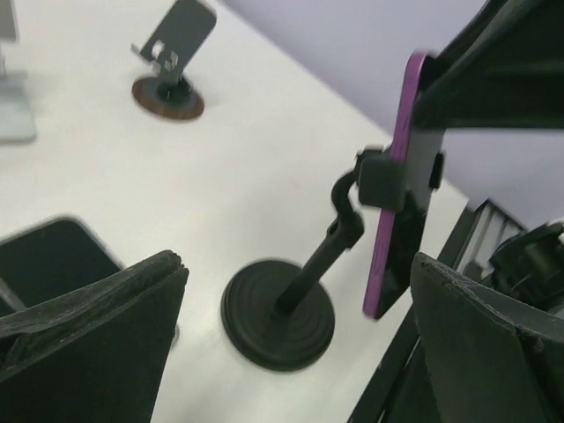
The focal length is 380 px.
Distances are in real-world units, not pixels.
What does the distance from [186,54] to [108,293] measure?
0.422 metres

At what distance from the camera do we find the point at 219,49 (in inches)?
26.85

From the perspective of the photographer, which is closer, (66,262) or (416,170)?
(416,170)

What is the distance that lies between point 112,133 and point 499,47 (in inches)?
16.12

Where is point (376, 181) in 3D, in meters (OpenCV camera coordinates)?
(0.047, -0.015, 0.188)

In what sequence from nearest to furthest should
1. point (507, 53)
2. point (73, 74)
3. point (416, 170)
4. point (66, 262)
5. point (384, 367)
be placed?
point (507, 53) < point (416, 170) < point (66, 262) < point (384, 367) < point (73, 74)

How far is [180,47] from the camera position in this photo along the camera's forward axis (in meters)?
0.464

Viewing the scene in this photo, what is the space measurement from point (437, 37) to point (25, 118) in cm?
61.8

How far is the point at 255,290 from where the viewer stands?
14.57 inches

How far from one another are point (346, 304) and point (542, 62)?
1.031ft

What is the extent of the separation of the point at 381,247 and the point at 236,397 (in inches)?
7.58

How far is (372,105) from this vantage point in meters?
0.762

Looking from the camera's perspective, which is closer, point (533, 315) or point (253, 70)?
point (533, 315)

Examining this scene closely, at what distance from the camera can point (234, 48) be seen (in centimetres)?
70.8

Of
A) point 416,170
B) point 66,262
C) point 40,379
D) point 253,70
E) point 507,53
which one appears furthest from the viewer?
point 253,70

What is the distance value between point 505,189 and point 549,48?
2.039 ft

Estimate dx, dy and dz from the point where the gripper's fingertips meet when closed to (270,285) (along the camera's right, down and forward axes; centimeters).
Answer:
(-1.6, 5.5, 23.1)

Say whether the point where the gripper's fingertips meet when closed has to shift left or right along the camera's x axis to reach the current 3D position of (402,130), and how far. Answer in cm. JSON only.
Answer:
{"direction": "right", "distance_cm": 5.3}

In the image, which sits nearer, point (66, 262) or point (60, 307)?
point (60, 307)

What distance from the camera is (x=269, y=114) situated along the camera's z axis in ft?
1.986

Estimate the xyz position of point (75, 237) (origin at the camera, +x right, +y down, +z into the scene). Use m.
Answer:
(-0.176, 0.022, 0.338)

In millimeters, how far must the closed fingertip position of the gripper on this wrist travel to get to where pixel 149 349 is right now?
60

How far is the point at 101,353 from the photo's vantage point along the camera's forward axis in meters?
0.094

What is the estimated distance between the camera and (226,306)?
0.351m

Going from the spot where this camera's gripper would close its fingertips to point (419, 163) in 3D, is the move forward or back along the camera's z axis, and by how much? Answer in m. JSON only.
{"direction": "forward", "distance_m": 0.053}

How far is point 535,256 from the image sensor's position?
14.66 inches

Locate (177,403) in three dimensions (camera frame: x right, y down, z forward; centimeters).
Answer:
(-7.8, 14.4, 29.0)
